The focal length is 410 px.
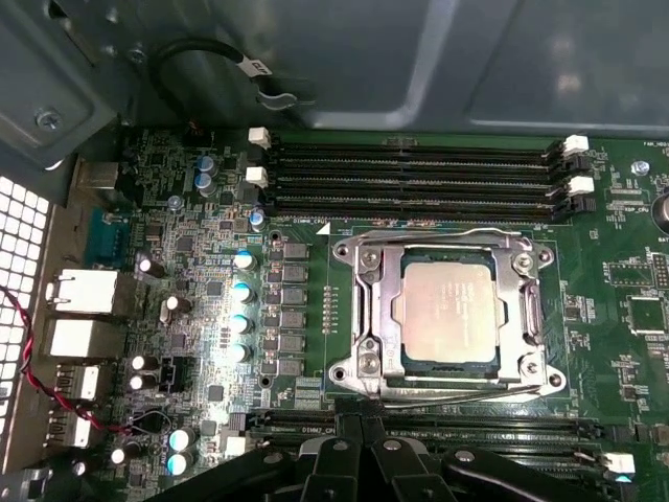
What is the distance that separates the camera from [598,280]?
0.190 metres

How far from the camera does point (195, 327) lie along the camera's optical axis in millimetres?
187

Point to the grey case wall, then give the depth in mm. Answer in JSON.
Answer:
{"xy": [418, 63], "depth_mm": 167}

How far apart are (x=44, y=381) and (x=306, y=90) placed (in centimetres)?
16.3

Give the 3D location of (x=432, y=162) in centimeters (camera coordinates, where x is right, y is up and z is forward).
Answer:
(4.8, 4.6, 20.3)

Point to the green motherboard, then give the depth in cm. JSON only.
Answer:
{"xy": [209, 208], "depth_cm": 20.0}

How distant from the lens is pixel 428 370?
179 mm

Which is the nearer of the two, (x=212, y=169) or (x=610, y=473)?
(x=610, y=473)

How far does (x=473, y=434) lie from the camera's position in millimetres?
172

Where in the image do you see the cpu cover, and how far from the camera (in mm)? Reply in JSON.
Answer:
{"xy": [448, 249], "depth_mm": 191}

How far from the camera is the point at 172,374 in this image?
0.578ft

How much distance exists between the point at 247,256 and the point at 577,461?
163mm

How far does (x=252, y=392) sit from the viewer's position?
0.590 feet

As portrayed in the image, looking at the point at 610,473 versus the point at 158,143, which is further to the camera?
the point at 158,143

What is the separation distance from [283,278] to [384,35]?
0.106 metres

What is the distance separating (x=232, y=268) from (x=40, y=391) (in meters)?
0.088

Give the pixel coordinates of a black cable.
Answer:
(195, 45)

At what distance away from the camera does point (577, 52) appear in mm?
155

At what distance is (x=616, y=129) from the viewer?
201 mm

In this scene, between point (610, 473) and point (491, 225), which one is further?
point (491, 225)

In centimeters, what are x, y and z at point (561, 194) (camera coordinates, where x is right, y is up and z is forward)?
(10.5, 2.9, 18.9)
